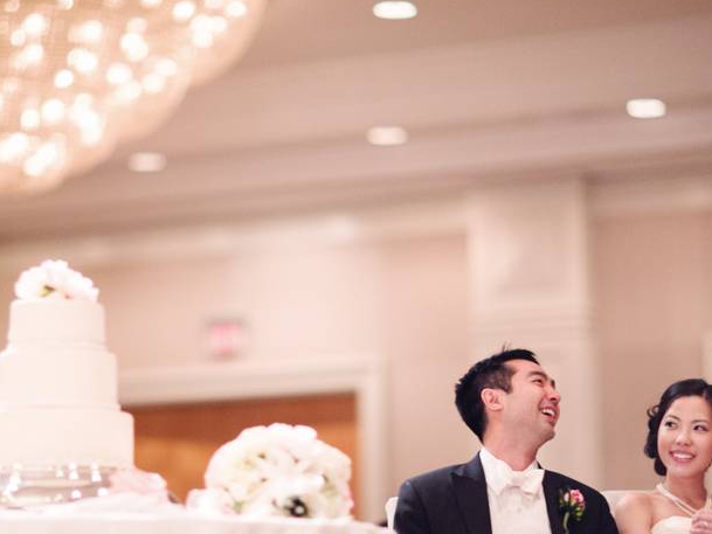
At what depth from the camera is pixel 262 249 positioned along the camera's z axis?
1071cm

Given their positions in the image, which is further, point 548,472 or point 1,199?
point 1,199

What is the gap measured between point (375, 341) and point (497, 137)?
1.62m

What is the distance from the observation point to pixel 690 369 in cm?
974

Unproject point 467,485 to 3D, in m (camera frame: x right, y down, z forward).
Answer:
(0.32, 0.63, 4.85)

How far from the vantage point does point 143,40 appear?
265 inches

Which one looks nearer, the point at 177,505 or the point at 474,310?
the point at 177,505

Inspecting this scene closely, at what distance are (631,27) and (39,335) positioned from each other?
4.45 meters

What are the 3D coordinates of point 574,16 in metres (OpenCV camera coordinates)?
(1.10, -1.26, 8.61)

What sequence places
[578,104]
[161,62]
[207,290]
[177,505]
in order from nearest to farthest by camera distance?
[177,505] → [161,62] → [578,104] → [207,290]

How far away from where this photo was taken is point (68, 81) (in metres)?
6.68

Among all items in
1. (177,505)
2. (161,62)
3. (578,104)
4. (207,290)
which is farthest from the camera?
(207,290)

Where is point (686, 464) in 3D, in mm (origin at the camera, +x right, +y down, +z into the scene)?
(986, 589, 5076)

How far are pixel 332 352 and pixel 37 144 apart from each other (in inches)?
152

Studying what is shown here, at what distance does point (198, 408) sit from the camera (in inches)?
426

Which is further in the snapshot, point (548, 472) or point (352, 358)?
point (352, 358)

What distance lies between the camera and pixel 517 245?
387 inches

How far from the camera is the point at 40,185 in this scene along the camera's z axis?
7272 mm

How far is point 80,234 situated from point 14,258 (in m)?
0.49

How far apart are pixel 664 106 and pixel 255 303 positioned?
2968 mm

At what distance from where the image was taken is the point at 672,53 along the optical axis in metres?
8.77

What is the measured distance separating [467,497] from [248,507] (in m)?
0.92

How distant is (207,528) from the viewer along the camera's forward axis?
386 centimetres
